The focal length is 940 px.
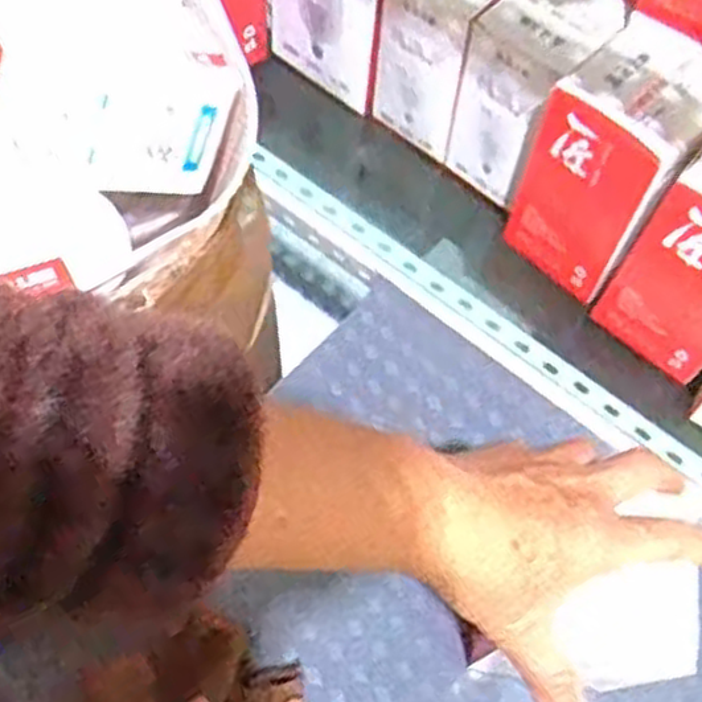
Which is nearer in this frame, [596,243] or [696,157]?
[696,157]

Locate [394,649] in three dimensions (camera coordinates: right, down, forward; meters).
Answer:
(0.026, 0.178, 0.558)

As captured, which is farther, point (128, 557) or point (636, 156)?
point (636, 156)

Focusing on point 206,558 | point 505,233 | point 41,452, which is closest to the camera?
point 41,452

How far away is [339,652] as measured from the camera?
1.823 feet

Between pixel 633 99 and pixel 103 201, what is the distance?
30.5cm

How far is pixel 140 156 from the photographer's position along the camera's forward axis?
469mm

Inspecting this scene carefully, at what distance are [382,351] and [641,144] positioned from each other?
0.713ft

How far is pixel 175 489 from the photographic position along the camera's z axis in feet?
0.92

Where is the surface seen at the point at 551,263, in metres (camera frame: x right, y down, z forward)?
(0.140, -0.061, 0.658)

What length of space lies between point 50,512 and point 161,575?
1.68 inches

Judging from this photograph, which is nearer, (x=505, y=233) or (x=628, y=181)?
(x=628, y=181)

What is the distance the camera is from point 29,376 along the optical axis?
25.9 centimetres

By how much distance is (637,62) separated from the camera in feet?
1.84

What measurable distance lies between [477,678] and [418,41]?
41.7 centimetres

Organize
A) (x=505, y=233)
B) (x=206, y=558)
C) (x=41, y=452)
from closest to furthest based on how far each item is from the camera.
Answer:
(x=41, y=452), (x=206, y=558), (x=505, y=233)

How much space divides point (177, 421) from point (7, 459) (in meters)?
0.05

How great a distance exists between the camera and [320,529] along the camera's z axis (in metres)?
0.33

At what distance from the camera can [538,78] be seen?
0.59 metres

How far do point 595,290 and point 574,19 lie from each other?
17.5 cm

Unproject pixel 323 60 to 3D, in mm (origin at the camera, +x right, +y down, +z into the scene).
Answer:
(-22, -225, 725)

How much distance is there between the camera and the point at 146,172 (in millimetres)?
476

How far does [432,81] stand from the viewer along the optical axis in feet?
2.17
